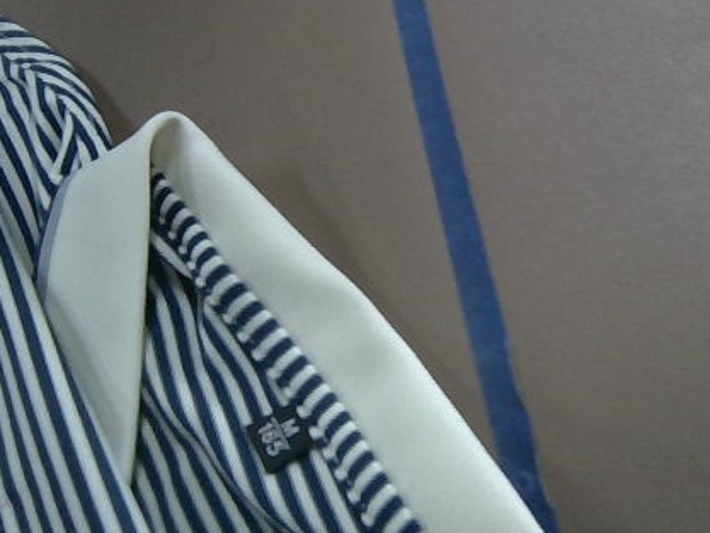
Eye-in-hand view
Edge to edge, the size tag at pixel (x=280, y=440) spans 0.5 inches.
